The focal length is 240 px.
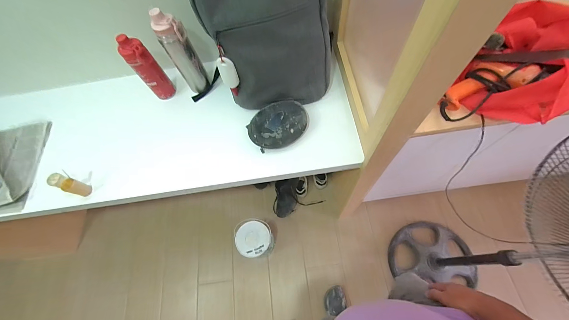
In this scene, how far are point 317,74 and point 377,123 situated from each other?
0.840 feet

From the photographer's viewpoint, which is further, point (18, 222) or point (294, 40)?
point (18, 222)

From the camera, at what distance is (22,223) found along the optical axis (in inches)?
54.62

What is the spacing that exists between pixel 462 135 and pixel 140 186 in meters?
1.49

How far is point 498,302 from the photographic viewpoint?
16.78 inches

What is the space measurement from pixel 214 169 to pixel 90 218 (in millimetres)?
826

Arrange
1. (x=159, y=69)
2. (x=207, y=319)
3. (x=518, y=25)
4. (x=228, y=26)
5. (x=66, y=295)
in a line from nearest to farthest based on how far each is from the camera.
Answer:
(x=228, y=26) < (x=518, y=25) < (x=159, y=69) < (x=207, y=319) < (x=66, y=295)

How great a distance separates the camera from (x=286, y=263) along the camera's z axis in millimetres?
1291

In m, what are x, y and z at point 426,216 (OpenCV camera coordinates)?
(0.759, 0.305, 1.280)

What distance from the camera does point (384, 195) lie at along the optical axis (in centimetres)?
132.8

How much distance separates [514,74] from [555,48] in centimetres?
12.0

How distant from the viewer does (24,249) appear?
4.795 ft

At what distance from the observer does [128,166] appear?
3.581ft

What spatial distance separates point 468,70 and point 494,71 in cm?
5.4

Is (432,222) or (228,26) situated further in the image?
(432,222)

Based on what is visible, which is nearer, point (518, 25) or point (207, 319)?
point (518, 25)

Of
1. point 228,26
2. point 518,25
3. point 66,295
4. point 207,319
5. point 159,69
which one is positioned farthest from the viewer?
point 66,295

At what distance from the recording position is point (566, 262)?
20.09 inches

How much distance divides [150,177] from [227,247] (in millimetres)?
571

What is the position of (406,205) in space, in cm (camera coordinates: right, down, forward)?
(66.2, 24.8, 129.1)

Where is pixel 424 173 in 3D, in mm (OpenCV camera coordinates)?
(718, 70, 1223)

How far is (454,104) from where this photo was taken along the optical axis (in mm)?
626

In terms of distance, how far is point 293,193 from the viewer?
1.35m
